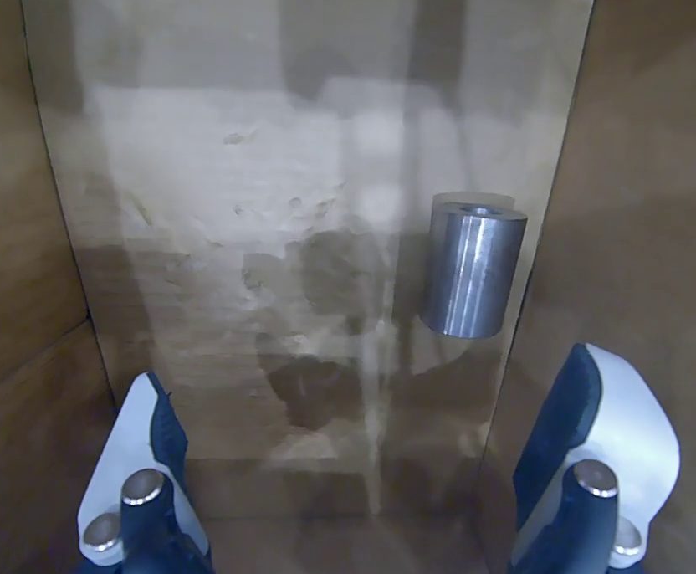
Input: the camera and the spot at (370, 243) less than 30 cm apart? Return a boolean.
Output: true
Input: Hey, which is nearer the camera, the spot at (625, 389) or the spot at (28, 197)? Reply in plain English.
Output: I'd say the spot at (625, 389).
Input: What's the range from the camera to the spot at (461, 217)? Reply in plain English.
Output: 16.0 cm.
